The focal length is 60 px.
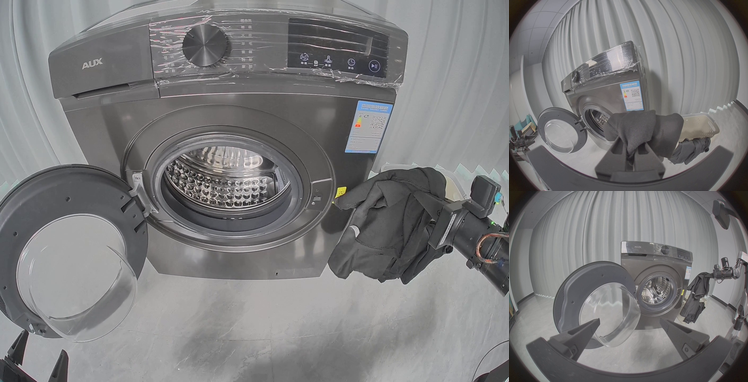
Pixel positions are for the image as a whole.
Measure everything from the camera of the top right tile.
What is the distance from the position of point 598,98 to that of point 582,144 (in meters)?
0.529

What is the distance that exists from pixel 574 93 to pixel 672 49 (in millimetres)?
947

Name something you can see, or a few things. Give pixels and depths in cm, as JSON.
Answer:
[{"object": "curtain", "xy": [683, 62], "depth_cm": 55.1}]

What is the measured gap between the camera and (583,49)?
0.737 m

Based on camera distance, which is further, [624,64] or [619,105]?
[619,105]

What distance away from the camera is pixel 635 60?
0.560 feet

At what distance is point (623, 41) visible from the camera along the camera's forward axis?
0.612 metres

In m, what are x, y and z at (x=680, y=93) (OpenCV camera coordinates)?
(0.611, -0.021, 0.630)

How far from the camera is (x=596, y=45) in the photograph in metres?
0.699

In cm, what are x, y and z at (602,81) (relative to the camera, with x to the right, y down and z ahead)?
(-9.9, -5.4, 22.9)

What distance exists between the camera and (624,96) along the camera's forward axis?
0.757 ft

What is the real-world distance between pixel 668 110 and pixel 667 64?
24.12 inches

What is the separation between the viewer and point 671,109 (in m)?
0.782

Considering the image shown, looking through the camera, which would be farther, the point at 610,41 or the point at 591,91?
the point at 610,41

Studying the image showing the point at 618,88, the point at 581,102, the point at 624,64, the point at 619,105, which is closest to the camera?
the point at 624,64

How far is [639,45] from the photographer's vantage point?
579mm

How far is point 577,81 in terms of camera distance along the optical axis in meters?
0.257

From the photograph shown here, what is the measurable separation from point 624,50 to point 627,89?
4.94 inches
